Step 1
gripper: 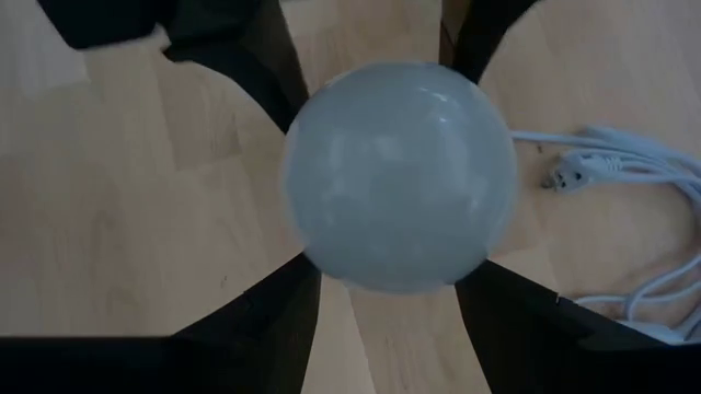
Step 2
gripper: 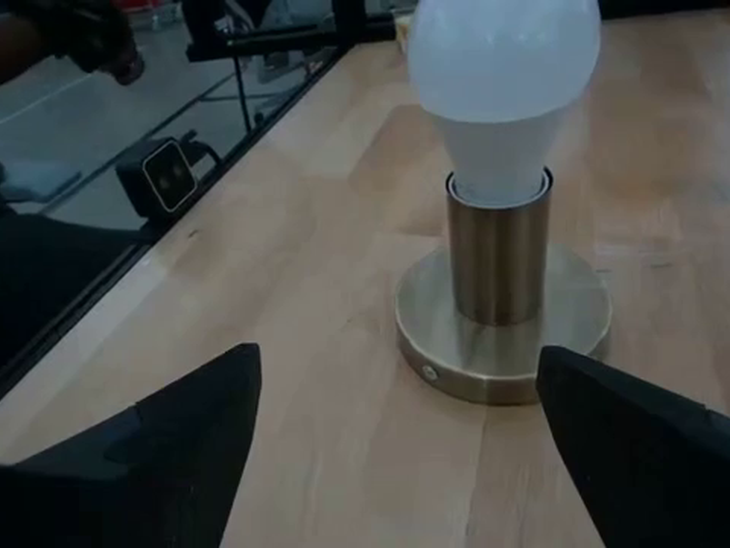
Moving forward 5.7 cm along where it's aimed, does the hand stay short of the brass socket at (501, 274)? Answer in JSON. {"answer": true}
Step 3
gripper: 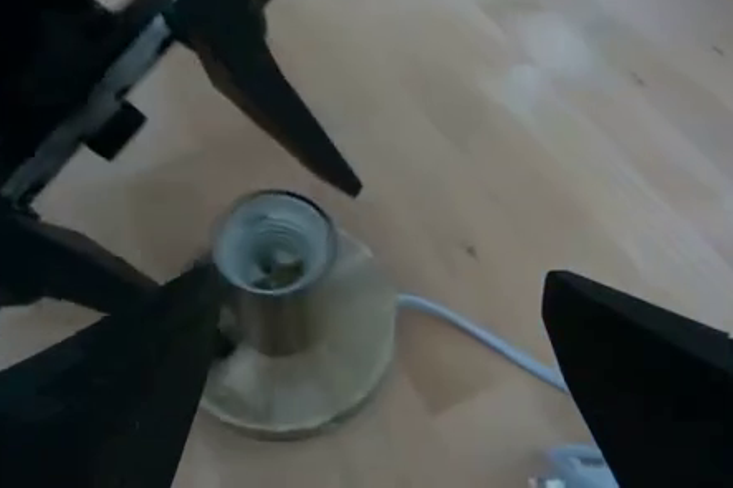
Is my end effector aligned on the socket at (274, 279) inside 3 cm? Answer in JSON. {"answer": false}
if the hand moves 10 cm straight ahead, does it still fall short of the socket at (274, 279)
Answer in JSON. {"answer": false}
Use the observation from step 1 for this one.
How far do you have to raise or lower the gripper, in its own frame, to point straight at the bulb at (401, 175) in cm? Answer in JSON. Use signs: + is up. {"up_cm": 3.4}
